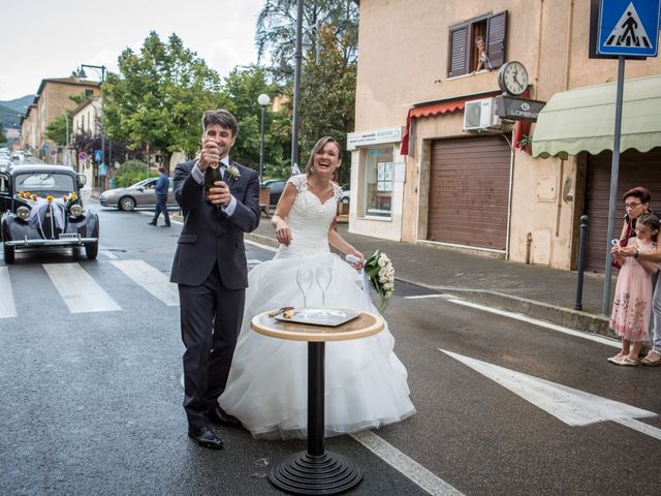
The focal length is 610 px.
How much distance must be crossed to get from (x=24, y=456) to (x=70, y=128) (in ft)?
266

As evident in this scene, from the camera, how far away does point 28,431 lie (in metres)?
3.80

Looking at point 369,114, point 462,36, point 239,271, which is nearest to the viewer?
point 239,271

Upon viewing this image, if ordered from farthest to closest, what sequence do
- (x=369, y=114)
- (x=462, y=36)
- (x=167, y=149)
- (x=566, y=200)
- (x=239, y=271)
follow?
1. (x=167, y=149)
2. (x=369, y=114)
3. (x=462, y=36)
4. (x=566, y=200)
5. (x=239, y=271)

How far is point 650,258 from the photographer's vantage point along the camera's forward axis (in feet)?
17.9

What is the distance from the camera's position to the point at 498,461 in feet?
11.5

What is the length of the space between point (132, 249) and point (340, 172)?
14.5 metres

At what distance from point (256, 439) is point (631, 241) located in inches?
157

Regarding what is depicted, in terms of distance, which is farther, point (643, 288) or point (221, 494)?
point (643, 288)

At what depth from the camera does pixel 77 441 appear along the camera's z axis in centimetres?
367

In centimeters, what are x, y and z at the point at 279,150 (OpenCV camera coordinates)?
(-317, -605, 3781)

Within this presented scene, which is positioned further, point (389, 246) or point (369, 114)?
point (369, 114)

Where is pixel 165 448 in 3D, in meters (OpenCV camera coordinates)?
(-0.97, 1.18, 3.58)

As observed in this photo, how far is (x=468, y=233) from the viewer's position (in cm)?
1416

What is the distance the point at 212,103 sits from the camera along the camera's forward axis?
38094 millimetres

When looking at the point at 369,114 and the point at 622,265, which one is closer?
the point at 622,265

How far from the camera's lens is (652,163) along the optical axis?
10.3m

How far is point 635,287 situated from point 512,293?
10.4 feet

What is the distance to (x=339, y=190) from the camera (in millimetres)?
4750

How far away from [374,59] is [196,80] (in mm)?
23602

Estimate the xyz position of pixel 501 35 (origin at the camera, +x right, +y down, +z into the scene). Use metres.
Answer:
(3.64, -4.52, 13.00)

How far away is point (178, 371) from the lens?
5.09m

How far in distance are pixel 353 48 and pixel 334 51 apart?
7.93 meters
